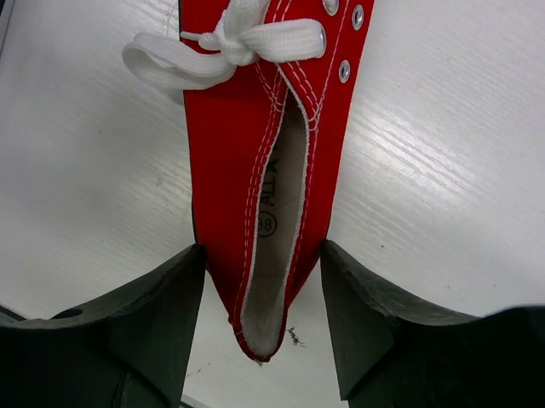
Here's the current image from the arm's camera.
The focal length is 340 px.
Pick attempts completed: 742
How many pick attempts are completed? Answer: 742 pick attempts have been completed.
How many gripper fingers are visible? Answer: Two
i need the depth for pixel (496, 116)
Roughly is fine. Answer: 17 centimetres
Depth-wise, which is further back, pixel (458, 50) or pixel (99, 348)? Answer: Pixel (458, 50)
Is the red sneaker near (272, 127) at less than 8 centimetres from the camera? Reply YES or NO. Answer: NO
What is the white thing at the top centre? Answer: A tied shoelace
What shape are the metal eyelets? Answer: Round rings
